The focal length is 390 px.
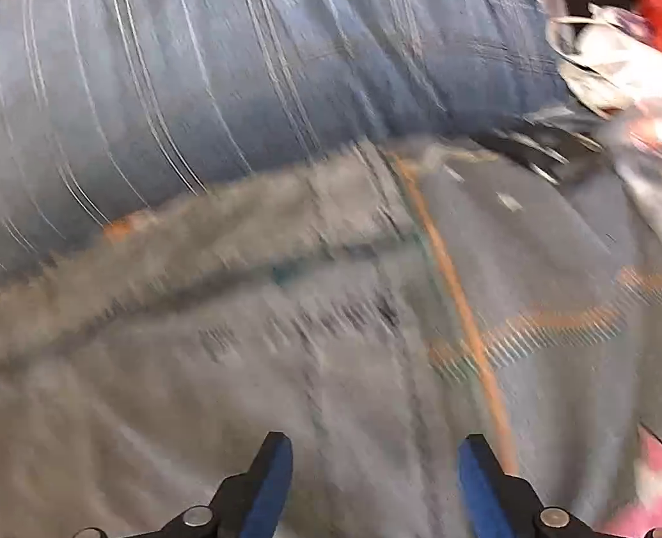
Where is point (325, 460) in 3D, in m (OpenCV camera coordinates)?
(-0.004, 0.101, 0.192)

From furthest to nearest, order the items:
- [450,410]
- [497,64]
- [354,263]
1. [497,64]
2. [354,263]
3. [450,410]

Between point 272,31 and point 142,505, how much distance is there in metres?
0.445

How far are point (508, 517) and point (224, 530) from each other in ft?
0.197

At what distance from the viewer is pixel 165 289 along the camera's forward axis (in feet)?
1.055

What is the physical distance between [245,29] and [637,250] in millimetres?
428

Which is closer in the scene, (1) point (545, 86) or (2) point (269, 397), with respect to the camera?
(2) point (269, 397)

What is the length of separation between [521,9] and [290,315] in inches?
16.24

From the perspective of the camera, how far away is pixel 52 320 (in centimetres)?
32.5

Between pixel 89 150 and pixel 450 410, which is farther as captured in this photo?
pixel 89 150

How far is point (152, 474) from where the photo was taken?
0.213 meters

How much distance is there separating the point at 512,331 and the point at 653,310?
4.30 inches

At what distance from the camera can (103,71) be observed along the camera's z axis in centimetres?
37.8

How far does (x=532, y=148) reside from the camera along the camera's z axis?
0.330 metres

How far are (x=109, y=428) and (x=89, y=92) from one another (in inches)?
15.42

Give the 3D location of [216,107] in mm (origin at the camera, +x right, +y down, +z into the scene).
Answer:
(-131, -187, 411)

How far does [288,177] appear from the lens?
40.2 centimetres

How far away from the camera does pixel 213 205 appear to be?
1.285 ft

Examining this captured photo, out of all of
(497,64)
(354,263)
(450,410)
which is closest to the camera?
(450,410)

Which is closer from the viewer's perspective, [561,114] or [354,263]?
[354,263]

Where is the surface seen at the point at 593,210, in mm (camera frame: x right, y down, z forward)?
(205, -55, 261)

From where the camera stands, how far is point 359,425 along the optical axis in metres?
0.200

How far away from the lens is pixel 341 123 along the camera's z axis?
1.401ft
